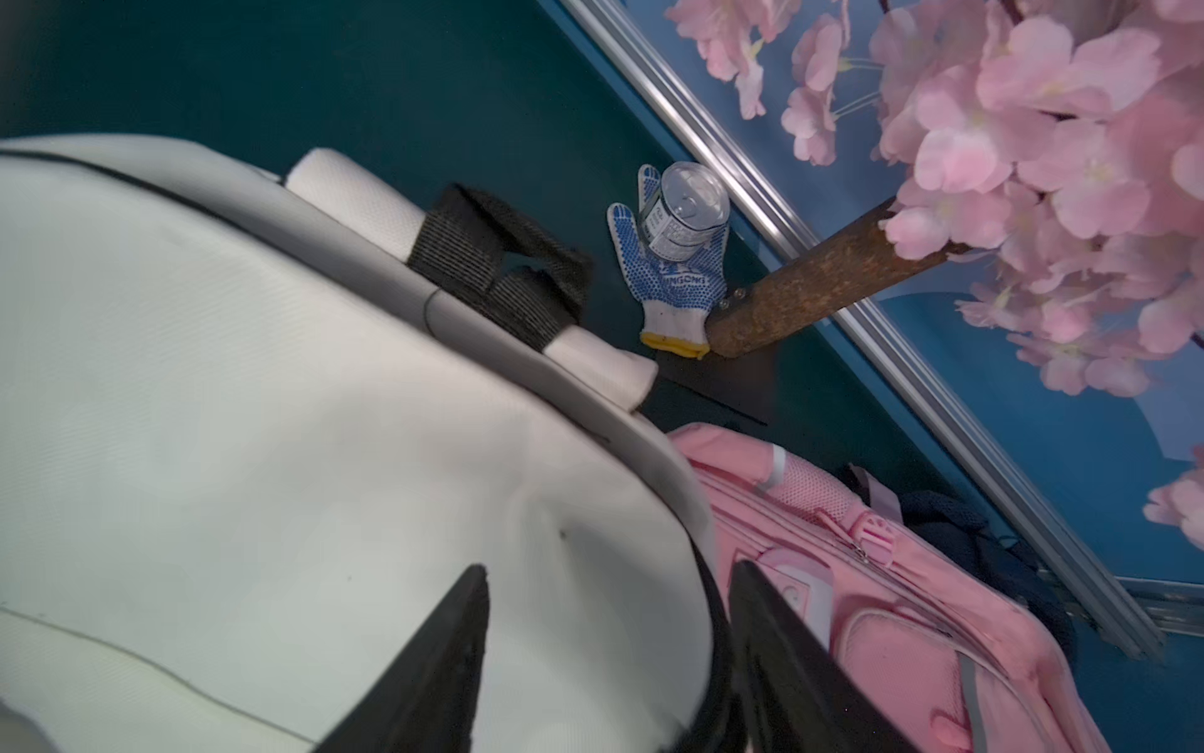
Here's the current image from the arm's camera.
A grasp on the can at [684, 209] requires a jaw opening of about 3 inches.
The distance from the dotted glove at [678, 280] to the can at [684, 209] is 3 inches.
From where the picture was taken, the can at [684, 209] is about 17 inches away.
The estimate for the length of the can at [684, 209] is 4 inches.
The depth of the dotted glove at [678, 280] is 18 inches.
